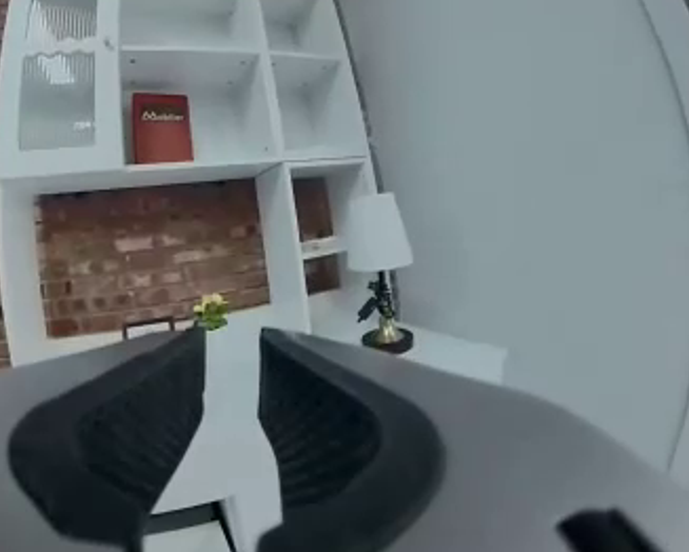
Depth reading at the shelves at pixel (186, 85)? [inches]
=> About 30.8 in
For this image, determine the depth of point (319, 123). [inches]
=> About 41.2 in
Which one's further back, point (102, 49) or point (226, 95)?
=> Point (226, 95)
